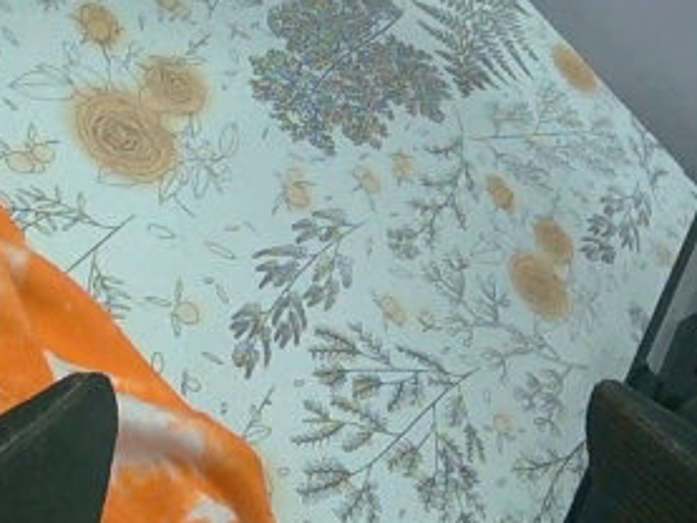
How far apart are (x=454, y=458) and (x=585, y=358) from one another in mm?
120

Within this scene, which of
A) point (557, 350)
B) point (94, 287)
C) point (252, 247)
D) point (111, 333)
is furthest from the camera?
point (557, 350)

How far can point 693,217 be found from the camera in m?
0.638

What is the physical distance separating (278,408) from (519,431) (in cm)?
12.3

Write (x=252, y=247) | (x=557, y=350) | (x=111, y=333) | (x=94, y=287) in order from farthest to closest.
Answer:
(x=557, y=350) > (x=252, y=247) > (x=94, y=287) > (x=111, y=333)

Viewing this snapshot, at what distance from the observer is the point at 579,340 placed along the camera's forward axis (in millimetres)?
485

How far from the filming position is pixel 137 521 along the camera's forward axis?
0.849 feet

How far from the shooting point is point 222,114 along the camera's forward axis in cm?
41.5

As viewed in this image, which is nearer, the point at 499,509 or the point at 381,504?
the point at 381,504

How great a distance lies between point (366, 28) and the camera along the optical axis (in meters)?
0.520

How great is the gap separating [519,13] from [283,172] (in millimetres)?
290

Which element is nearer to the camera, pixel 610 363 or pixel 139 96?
pixel 139 96

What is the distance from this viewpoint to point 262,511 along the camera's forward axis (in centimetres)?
28.9

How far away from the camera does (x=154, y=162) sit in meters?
0.377

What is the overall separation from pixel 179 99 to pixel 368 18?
15.8 centimetres

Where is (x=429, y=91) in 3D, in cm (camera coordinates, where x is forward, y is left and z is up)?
(52.4, -4.3, 9.0)

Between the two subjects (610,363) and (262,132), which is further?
(610,363)

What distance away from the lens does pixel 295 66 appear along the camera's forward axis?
0.463m

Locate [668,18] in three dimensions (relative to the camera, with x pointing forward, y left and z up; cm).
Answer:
(66.7, -21.6, 16.4)

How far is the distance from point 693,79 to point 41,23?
466 mm

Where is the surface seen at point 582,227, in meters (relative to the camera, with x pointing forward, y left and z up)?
(0.543, -0.129, 0.019)

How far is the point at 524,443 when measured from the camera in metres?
0.419

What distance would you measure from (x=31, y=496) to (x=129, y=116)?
0.284m
